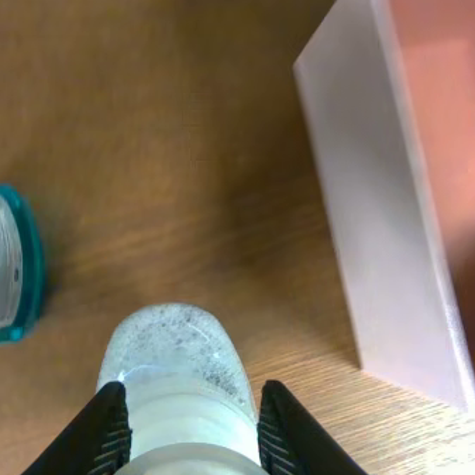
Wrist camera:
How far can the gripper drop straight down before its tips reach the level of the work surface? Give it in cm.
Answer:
The fingertips are 16.1 cm off the work surface.
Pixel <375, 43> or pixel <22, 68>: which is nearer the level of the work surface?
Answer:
The one that's lower is pixel <22, 68>.
